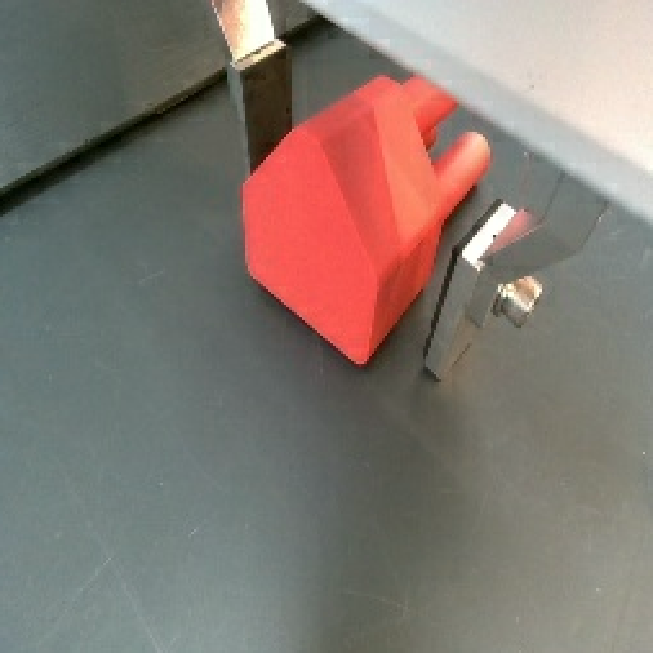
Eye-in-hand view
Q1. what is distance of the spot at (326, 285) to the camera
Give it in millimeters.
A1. Estimated at 120 mm.

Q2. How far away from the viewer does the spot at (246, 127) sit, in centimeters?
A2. The depth is 14.7 cm.

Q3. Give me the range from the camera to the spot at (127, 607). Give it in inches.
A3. I'd say 3.7 in.

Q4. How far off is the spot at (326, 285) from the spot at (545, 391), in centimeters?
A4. It comes to 7.4 cm.

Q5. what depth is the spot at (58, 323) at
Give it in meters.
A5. About 0.139 m from the camera.

